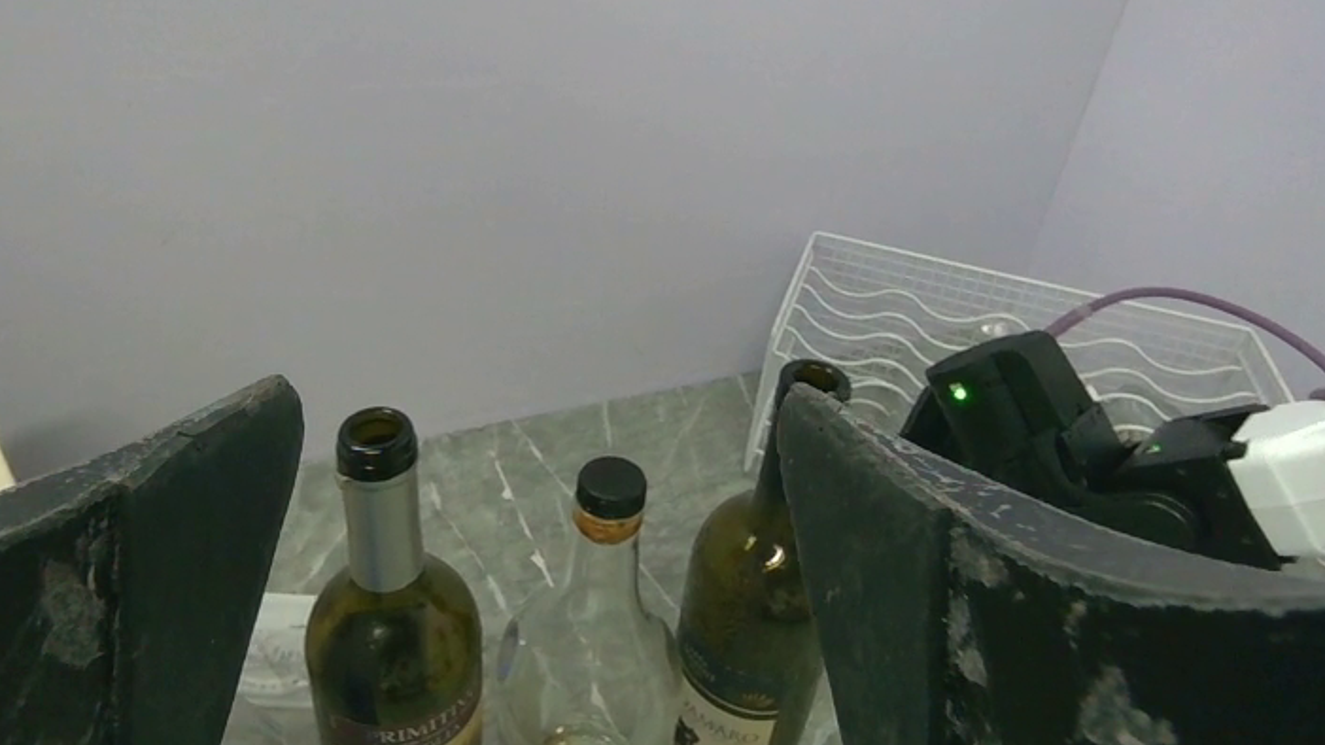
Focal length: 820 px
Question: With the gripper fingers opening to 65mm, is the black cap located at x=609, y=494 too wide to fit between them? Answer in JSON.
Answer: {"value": false}

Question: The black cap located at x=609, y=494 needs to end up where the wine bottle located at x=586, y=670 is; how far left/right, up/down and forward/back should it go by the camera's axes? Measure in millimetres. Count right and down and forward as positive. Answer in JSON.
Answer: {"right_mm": -8, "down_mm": 88, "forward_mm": 40}

